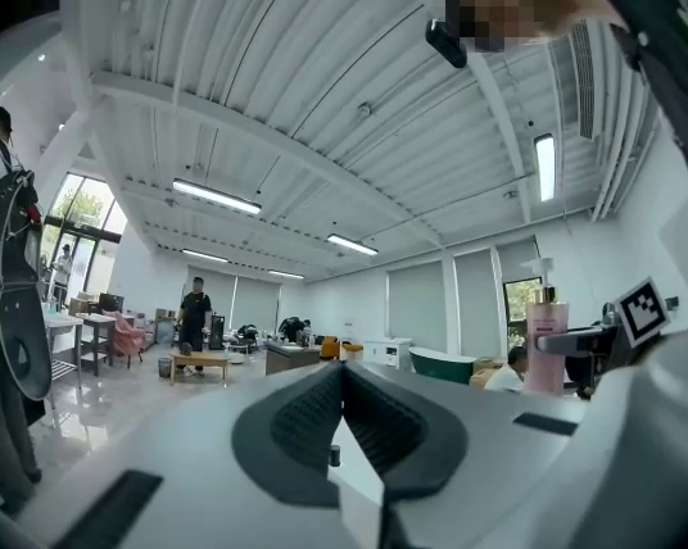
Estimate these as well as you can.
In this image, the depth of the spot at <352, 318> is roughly 5.51 meters.
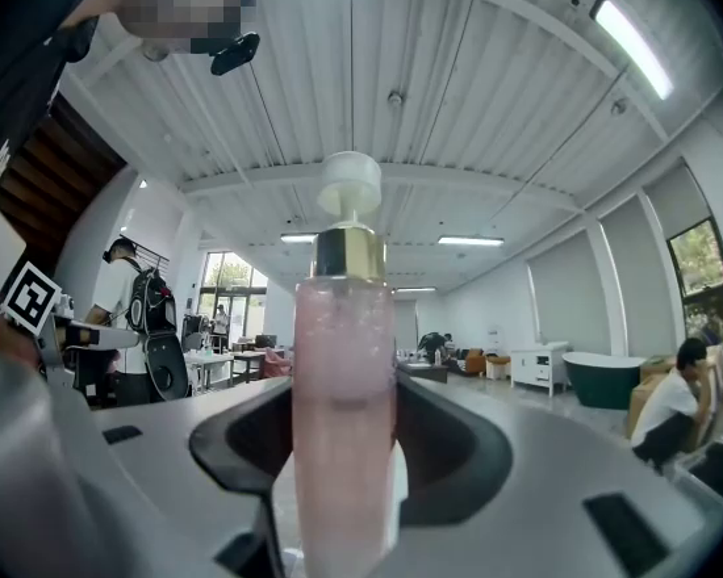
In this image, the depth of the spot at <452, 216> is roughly 2.82 meters.
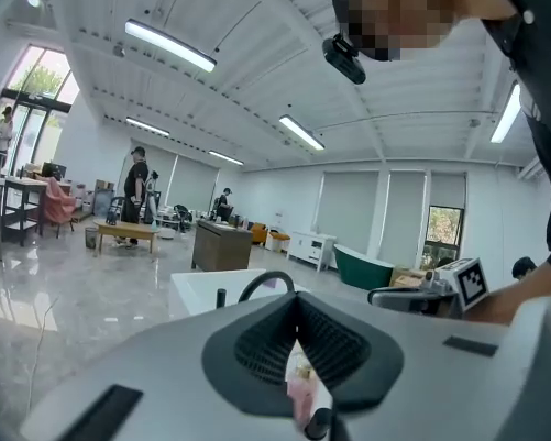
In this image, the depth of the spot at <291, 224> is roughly 4.81 meters.
